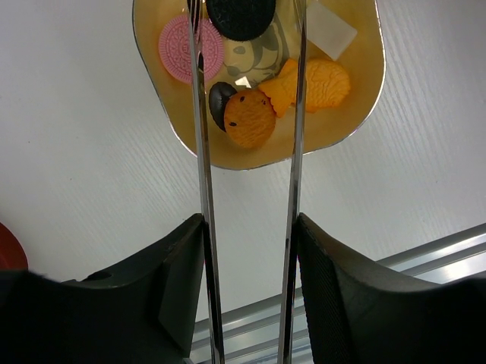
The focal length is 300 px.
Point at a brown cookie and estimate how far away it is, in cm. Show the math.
Position in the image: (248, 113)
Edge pixels: (247, 89), (252, 147)
Size in the image = sqrt((252 - 247)^2 + (147 - 89)^2) = 58 px
Real size ≈ 4.0 cm
Distance = focal length * real size / size in the image = 300 * 4.0 / 58 = 20.7 cm
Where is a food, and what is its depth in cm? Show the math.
Position in the image: (241, 20)
Edge pixels: (211, 20), (271, 20)
Size in the image = 271 - 211 = 60 px
Real size ≈ 4.0 cm
Distance = focal length * real size / size in the image = 300 * 4.0 / 60 = 20.0 cm
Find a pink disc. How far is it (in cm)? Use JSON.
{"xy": [175, 51], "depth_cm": 19.7}
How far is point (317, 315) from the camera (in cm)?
9.9
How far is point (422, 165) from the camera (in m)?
0.235
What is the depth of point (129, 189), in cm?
26.1
